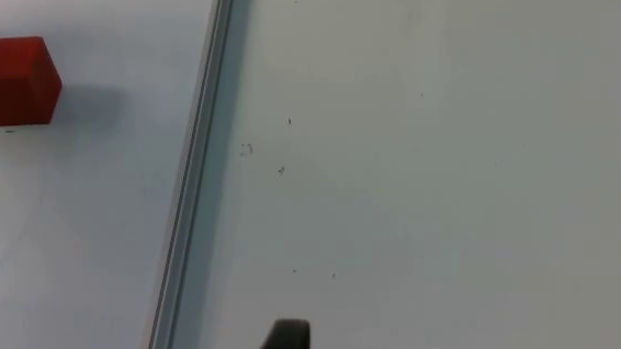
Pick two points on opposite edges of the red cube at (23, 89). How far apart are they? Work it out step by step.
True size ≈ 6.8 cm
Edges: (23, 37), (23, 124)
Size in the image = 124 - 37 = 87 px
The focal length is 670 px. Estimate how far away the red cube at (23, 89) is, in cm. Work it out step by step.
Depth = focal length × true size / size in the image = 670 × 6.8 / 87 = 52.4 cm
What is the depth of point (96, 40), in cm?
61.3
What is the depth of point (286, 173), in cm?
50.9
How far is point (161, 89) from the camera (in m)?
0.567
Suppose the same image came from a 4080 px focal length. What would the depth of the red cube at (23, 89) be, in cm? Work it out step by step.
Depth = focal length × true size / size in the image = 4080 × 6.8 / 87 = 318.9 cm
